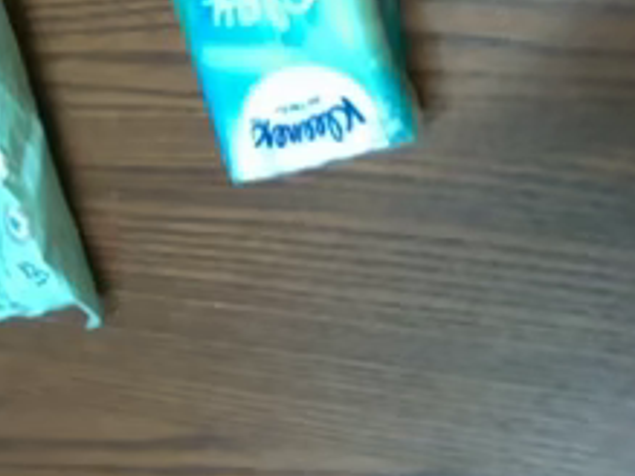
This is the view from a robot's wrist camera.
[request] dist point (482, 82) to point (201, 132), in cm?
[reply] About 8.0 centimeters.
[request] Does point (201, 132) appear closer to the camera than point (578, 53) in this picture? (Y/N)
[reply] N.
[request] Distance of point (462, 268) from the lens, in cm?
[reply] About 25.7 centimeters.
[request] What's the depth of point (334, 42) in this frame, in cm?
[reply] About 21.4 centimeters.
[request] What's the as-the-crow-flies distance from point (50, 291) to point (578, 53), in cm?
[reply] About 16.3 centimeters.
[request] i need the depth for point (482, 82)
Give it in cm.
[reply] About 23.7 centimeters.
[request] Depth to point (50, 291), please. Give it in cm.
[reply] About 28.1 centimeters.
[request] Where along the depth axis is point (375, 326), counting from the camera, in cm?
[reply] About 27.2 centimeters.
